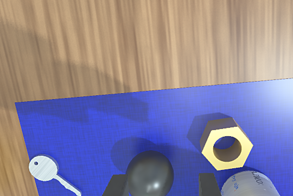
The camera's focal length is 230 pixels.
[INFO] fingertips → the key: 14.4 cm
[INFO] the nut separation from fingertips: 8.9 cm
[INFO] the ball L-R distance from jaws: 1.3 cm to the left
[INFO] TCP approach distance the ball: 3.8 cm
